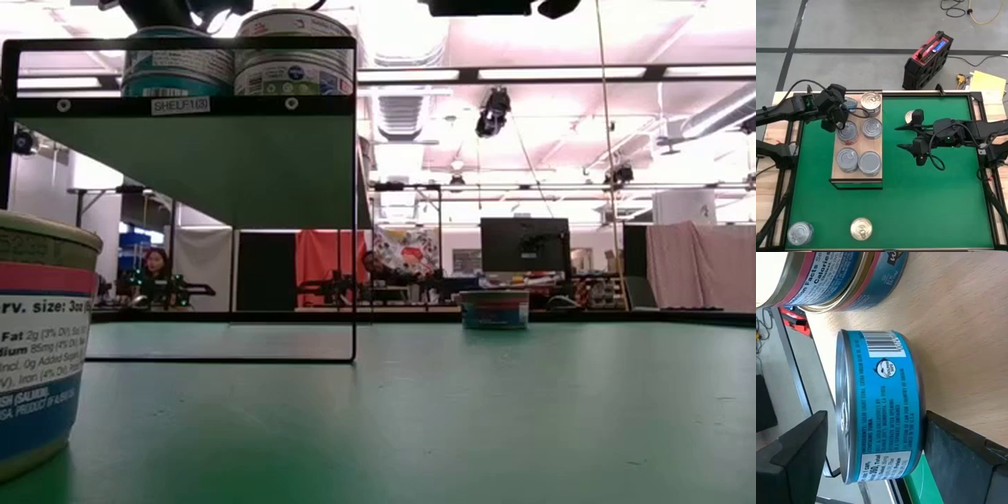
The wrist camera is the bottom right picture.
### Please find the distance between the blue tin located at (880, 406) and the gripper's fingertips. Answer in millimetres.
The gap is 18 millimetres.

